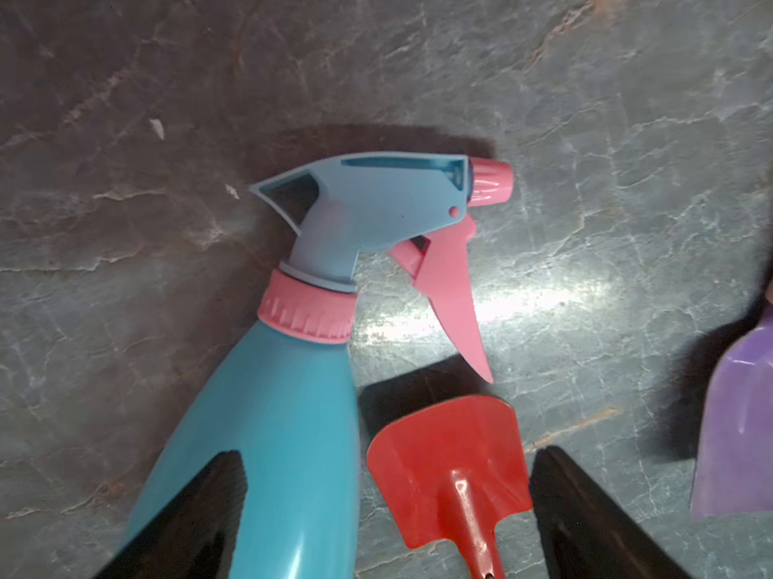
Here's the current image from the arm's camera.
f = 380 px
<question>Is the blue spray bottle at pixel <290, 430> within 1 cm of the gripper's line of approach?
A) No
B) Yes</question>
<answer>A) No</answer>
